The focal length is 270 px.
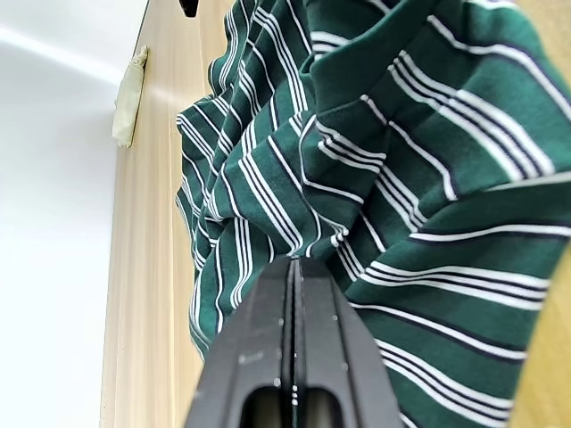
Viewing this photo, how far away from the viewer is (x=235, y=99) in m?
0.192

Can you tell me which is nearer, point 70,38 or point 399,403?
point 399,403

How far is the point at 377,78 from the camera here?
3.89 inches

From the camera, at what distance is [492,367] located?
0.277 feet

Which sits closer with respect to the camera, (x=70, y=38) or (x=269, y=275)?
(x=269, y=275)

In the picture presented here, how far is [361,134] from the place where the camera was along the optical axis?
104 mm

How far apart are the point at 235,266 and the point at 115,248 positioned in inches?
23.11

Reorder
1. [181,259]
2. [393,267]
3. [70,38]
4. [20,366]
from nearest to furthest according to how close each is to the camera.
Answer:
[393,267]
[181,259]
[20,366]
[70,38]

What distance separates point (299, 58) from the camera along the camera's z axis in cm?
16.4

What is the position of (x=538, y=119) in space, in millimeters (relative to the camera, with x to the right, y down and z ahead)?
(71, -33, 77)

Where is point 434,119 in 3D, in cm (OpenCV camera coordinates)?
(5.2, -4.1, 9.8)

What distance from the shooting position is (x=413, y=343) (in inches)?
3.98

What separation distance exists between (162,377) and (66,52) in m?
0.950

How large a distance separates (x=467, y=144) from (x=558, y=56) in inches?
1.47

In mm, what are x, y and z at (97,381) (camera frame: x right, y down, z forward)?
(-393, 301, 549)

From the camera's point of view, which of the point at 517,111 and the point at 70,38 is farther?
the point at 70,38

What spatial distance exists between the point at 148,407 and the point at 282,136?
35.6 cm

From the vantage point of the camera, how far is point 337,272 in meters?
0.120

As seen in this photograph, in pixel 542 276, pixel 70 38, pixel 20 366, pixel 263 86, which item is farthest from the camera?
pixel 70 38

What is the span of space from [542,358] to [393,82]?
0.102 meters

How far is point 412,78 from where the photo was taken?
100mm

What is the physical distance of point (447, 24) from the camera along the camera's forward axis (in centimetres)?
9.3

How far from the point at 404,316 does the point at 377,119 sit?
0.251 feet
